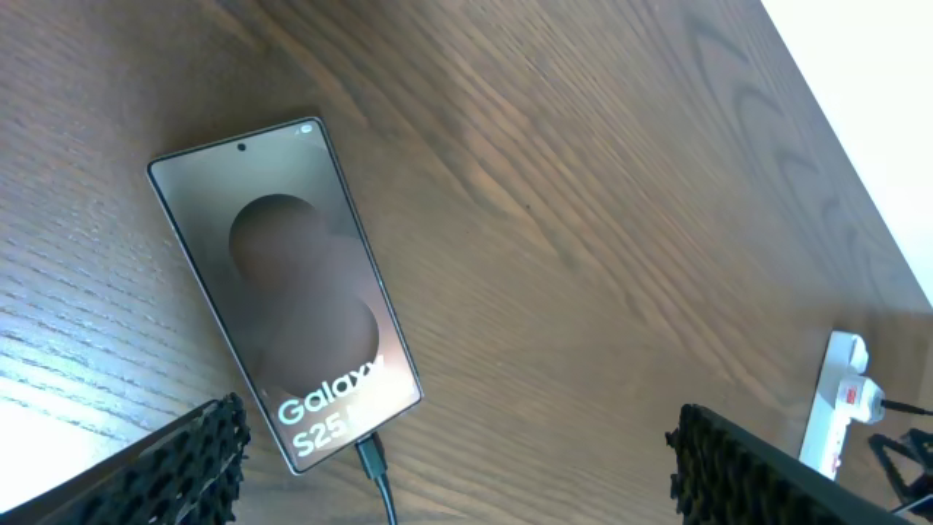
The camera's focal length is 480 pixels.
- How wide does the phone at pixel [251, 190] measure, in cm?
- Approximately 7.8 cm.
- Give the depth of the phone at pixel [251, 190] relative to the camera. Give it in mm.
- Approximately 214 mm.
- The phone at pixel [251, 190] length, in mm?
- Approximately 161 mm.
